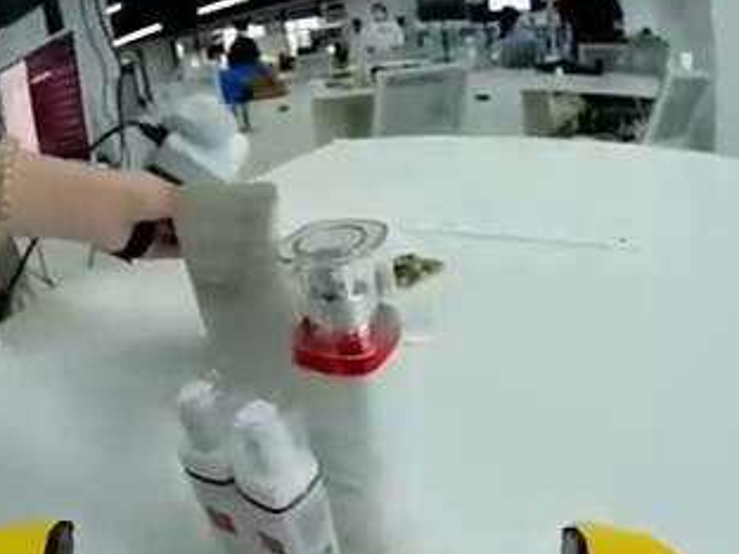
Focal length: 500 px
Q1. Could you estimate how far the surface at [396, 166] is from the camera? [m]
A1. Approximately 0.969 metres.

Q2. Compute the depth of the surface at [254, 287] in camera coordinates. [m]
A2. It's 0.204 metres away.

Q3. How far from the camera would you say the surface at [522, 235] is? [m]
A3. 0.594 metres from the camera.

